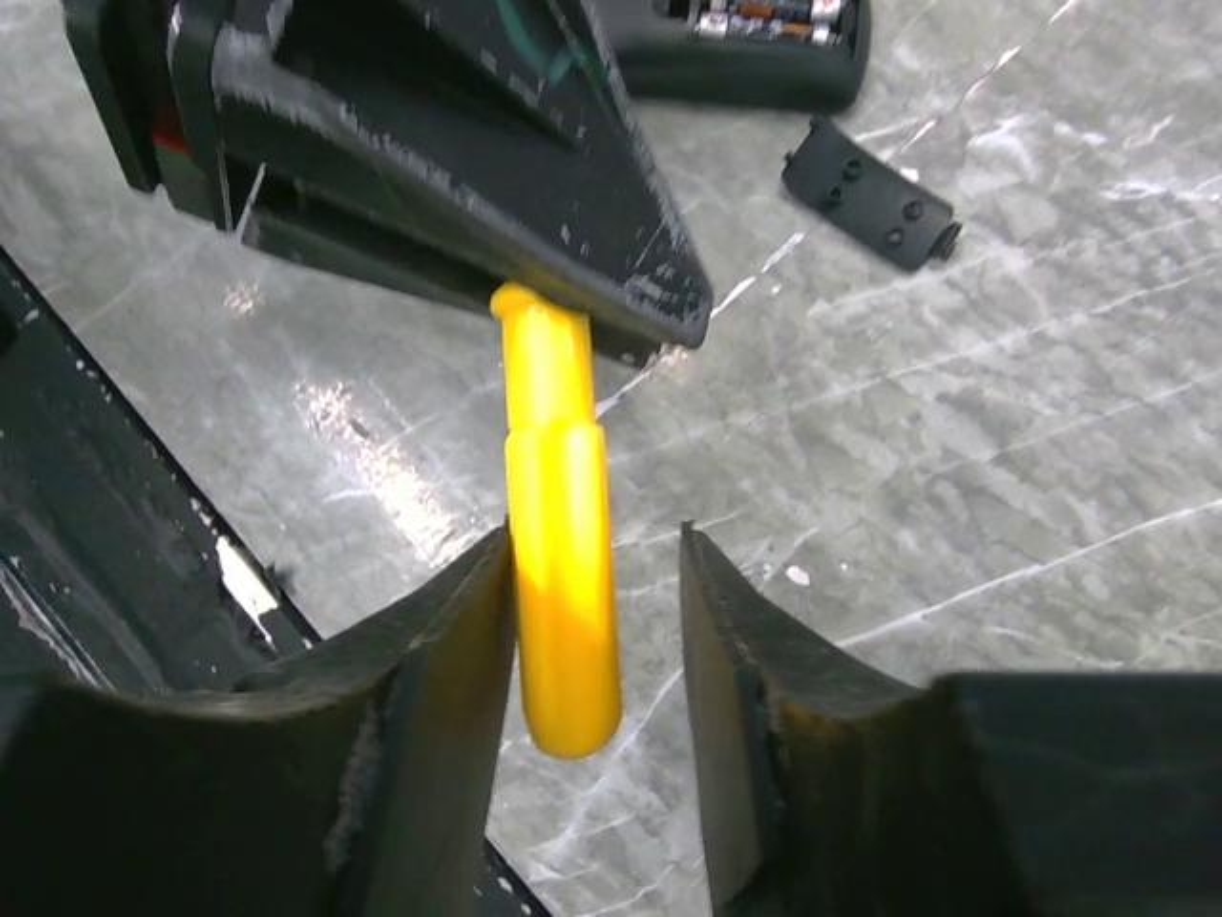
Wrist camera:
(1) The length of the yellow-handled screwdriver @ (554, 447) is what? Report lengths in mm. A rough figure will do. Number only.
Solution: 79
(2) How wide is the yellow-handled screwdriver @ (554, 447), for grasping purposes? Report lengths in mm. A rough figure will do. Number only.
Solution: 17
